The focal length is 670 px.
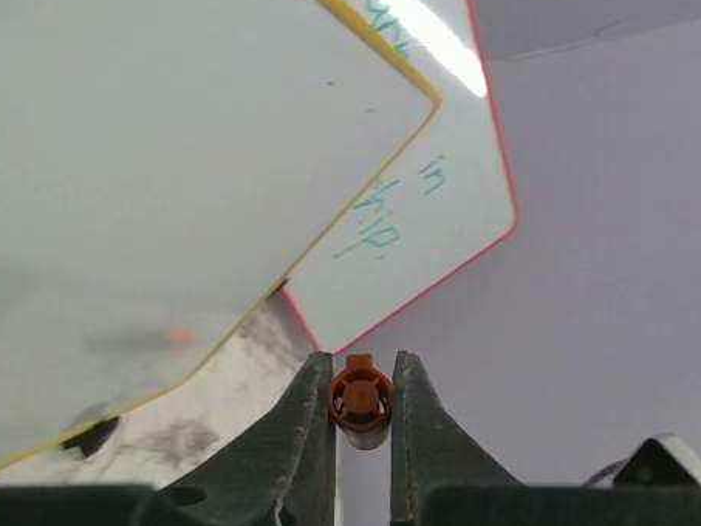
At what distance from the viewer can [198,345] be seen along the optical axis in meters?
0.446

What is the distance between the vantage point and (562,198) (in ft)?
2.866

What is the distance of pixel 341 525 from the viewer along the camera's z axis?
85.1 cm

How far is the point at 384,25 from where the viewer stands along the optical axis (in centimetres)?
62.3

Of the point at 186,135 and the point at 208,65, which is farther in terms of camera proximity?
the point at 186,135

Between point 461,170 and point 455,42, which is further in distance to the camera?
point 461,170

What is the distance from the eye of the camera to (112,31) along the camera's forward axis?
0.159 metres

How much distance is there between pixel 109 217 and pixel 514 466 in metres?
0.698

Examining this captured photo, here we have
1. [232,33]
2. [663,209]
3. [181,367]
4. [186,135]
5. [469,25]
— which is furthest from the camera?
[663,209]

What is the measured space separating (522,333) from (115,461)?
54.3 cm

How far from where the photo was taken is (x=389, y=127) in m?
0.381

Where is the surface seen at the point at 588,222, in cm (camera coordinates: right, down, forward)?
(31.1, -5.3, 85.3)

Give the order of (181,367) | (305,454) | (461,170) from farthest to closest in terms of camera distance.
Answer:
1. (461,170)
2. (181,367)
3. (305,454)

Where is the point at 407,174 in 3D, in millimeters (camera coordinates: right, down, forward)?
(62, -94, 709)

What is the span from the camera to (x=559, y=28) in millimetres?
899

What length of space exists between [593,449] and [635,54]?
0.530 m

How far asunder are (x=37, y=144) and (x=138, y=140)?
1.41 inches

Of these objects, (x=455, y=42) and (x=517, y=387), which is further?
(x=517, y=387)

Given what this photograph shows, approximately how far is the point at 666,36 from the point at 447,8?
1.371 feet

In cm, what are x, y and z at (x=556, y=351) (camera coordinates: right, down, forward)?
(26.0, 11.2, 82.6)

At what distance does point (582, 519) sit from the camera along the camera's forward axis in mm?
32

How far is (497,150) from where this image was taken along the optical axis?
752mm

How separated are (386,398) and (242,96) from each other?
0.135 meters
